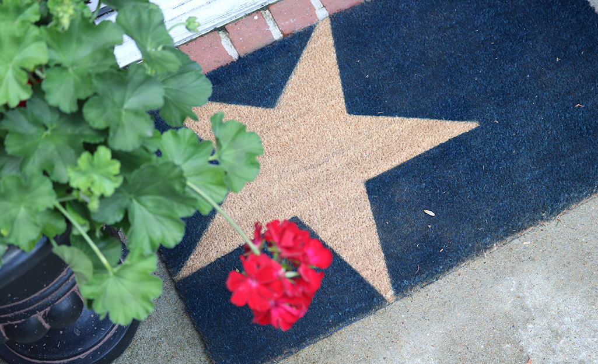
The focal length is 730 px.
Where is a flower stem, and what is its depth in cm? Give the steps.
Location: (225, 216)
Opposite edges: (188, 181), (259, 254)
Span in the image = √((259 − 188)² + (254 − 181)²) = 102 px
Actual span ≈ 9.7 cm
Distance = focal length × actual span ÷ span in the image = 730 × 9.7 ÷ 102 = 69.4 cm
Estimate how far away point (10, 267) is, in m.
0.689
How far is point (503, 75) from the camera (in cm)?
123.9
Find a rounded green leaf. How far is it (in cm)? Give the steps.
Location: (195, 165)
Opposite edges: (172, 130), (220, 202)
Span in the image = √((220 − 172)² + (202 − 130)²) = 87 px
Actual span ≈ 8.5 cm
Distance = focal length × actual span ÷ span in the image = 730 × 8.5 ÷ 87 = 71.3 cm
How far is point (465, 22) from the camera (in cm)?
125.8
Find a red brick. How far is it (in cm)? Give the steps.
Location: (207, 52)
Opposite edges: (183, 44), (233, 60)
Span in the image = √((233 − 183)² + (60 − 44)²) = 52 px
Actual span ≈ 9.0 cm
Distance = focal length × actual span ÷ span in the image = 730 × 9.0 ÷ 52 = 126.3 cm
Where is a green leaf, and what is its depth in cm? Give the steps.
Location: (150, 205)
Opposite edges: (109, 223), (184, 182)
Span in the image = √((184 − 109)² + (223 − 182)²) = 85 px
Actual span ≈ 8.1 cm
Distance = focal length × actual span ÷ span in the image = 730 × 8.1 ÷ 85 = 69.6 cm
